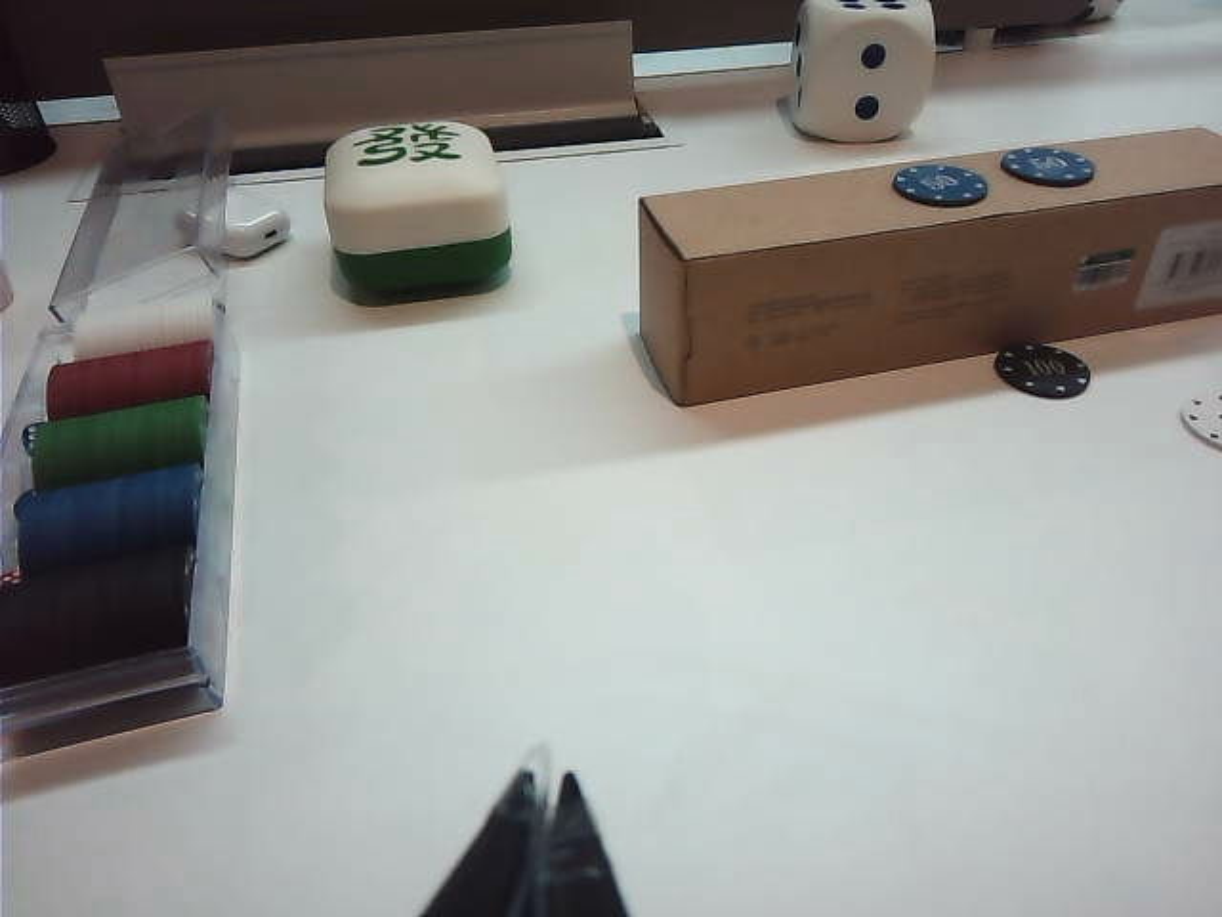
When painting this scene from back to front, would the big die at (863, 63) be painted before the black poker chip at (1043, 369)?
yes
Which side of the black poker chip at (1043, 369) would I tap, right or left as seen in the image, to move it closer to the green-and-white mahjong block at (421, 209)?
right
To tow the black poker chip at (1043, 369) further from the centre of the photo, which side of it should the rope be tied to, left or right?
right
After a quarter turn clockwise of the image, which of the green-and-white mahjong block at (421, 209) or the big die at (863, 63) lies closer to the left edge?
the green-and-white mahjong block
If this photo were flipped top to bottom, which half would the green-and-white mahjong block at (421, 209) appear in, left or right?
left
Which statement about distance from the camera is false: the big die at (863, 63) is nearer or the black poker chip at (1043, 369) is nearer?
the big die is nearer
